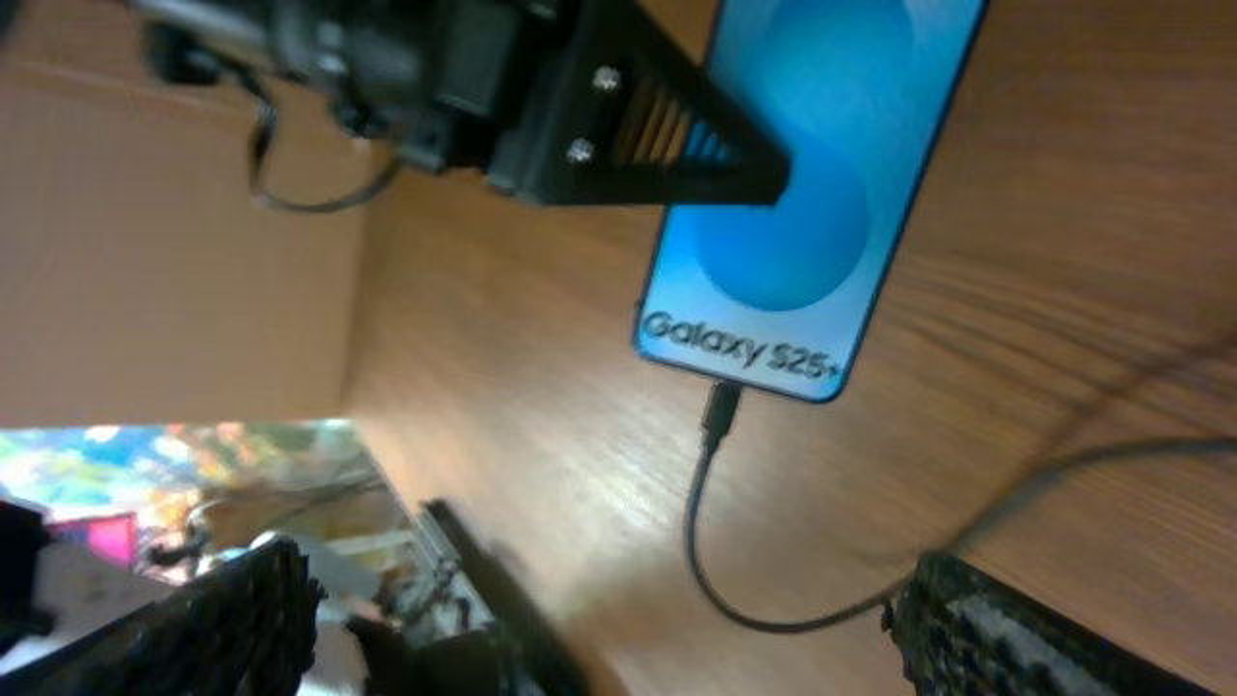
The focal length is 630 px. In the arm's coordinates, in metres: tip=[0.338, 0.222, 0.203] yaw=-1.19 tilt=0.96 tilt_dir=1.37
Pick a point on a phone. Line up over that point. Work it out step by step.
Phone: pixel (839, 68)
Going straight down, the gripper lands at: (1055, 455)
Offset right in the image ≈ -0.028 m
Offset up in the image ≈ 0.124 m
Image right, in the arm's axes = (cos(yaw), sin(yaw)) = (cos(-1.19), sin(-1.19)) = (0.372, -0.928)
Image up, in the arm's axes = (-sin(yaw), cos(yaw)) = (0.928, 0.372)
Move = offset right * image right + offset up * image up = -0.028 * (0.372, -0.928) + 0.124 * (0.928, 0.372) = (0.105, 0.072) m
Goal = tip + move = (0.338, 0.222) + (0.105, 0.072) = (0.443, 0.294) m
Length of the move = sqrt(0.105^2 + 0.072^2) = 0.127 m
Lined up to begin with (within 0.02 m)? 0.127 >= 0.02, so no
